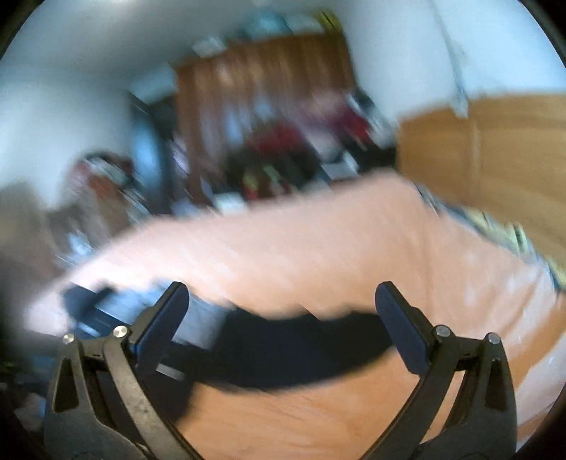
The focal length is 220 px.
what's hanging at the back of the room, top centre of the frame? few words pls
a brown curtain
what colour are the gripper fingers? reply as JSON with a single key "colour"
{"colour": "black"}
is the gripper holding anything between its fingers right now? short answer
no, nothing gripped
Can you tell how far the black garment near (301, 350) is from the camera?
35.8 cm.
